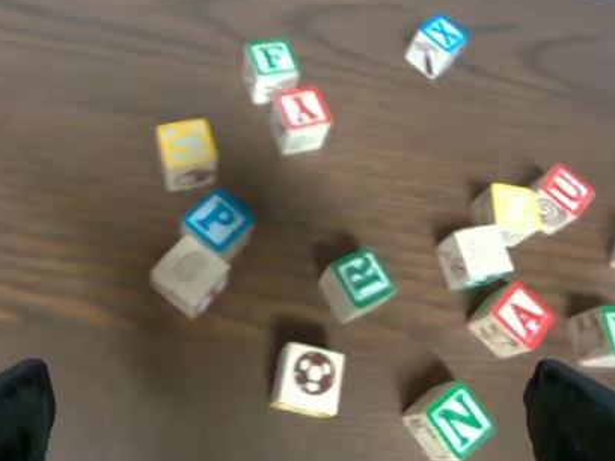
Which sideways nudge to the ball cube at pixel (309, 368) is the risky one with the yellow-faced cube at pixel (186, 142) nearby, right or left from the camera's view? left
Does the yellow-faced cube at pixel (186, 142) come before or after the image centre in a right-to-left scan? after
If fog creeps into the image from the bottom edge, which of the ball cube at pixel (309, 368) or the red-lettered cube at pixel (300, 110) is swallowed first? the ball cube
